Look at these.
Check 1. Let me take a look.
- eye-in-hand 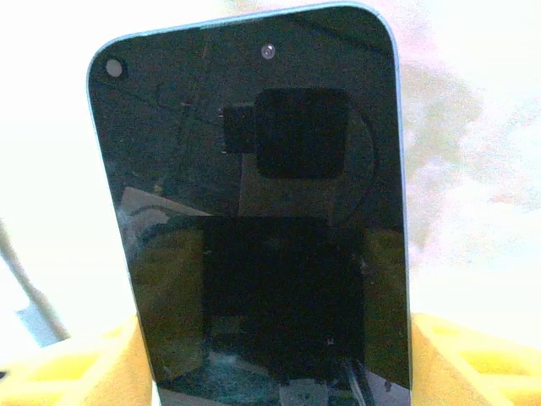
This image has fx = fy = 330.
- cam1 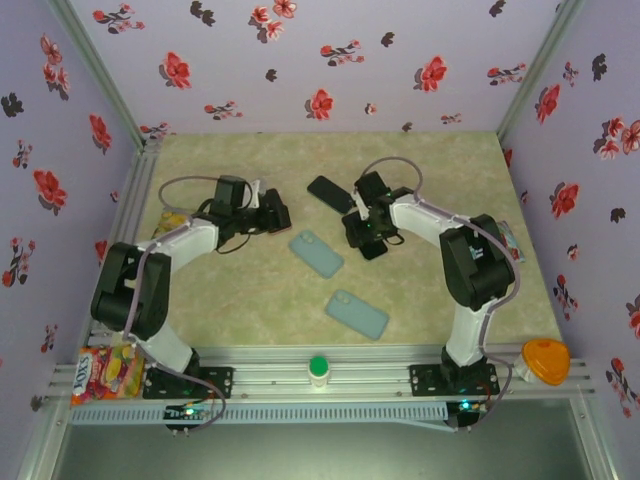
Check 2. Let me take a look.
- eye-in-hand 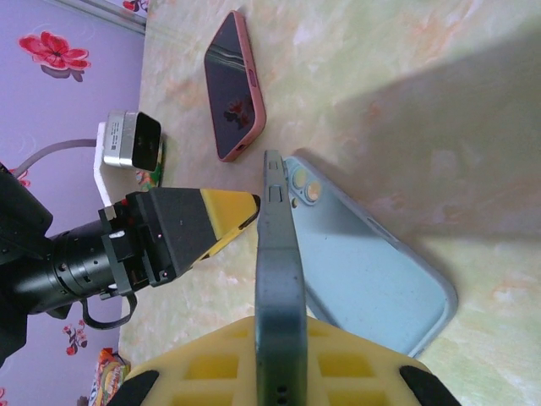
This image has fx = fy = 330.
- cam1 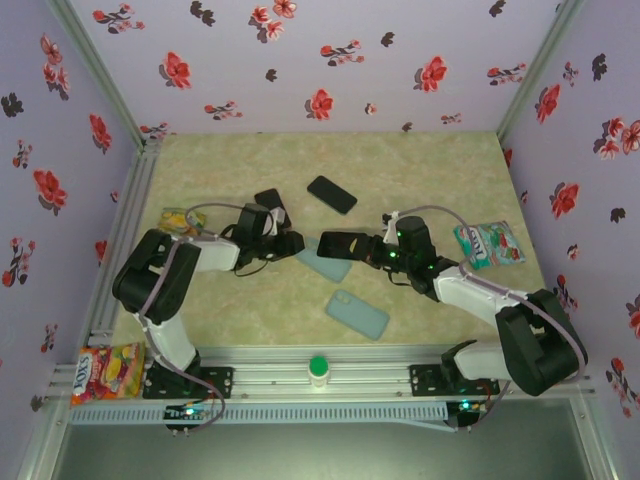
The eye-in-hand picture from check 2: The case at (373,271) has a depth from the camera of 0.188 metres.
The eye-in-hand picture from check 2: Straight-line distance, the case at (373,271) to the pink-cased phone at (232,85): 0.225 metres.
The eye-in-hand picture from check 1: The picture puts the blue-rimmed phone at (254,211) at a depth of 0.081 metres.
